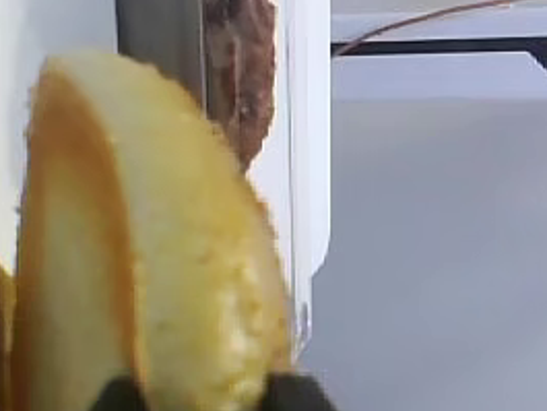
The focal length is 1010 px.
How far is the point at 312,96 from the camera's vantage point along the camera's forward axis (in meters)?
0.647

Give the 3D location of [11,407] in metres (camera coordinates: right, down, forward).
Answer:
(-0.043, 0.033, 0.163)

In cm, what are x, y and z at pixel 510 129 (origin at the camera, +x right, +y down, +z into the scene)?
(39.3, -12.6, 173.2)

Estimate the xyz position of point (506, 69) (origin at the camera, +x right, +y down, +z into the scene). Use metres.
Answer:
(0.262, -0.153, 1.177)

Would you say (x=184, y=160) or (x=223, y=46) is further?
(x=223, y=46)

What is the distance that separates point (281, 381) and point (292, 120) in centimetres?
31.3

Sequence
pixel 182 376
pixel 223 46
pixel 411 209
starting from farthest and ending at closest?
pixel 411 209 > pixel 223 46 > pixel 182 376

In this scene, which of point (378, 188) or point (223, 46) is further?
point (378, 188)

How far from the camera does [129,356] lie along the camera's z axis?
113 mm

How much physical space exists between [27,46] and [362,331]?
5.335 ft

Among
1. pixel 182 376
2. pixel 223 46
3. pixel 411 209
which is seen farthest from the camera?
pixel 411 209

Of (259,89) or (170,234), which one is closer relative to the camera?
(170,234)

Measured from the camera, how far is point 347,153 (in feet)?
5.966

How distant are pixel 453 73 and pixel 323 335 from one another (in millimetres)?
810

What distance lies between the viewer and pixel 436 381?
1837 millimetres

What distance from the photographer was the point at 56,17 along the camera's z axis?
0.959 ft

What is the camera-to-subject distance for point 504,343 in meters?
1.790

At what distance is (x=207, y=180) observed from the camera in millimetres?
123

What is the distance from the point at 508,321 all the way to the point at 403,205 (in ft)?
0.883

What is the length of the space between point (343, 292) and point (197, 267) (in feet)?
5.782

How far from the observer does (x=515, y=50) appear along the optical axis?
117.1 cm

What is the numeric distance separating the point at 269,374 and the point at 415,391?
5.864 ft

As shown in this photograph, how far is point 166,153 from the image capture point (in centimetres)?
12.5
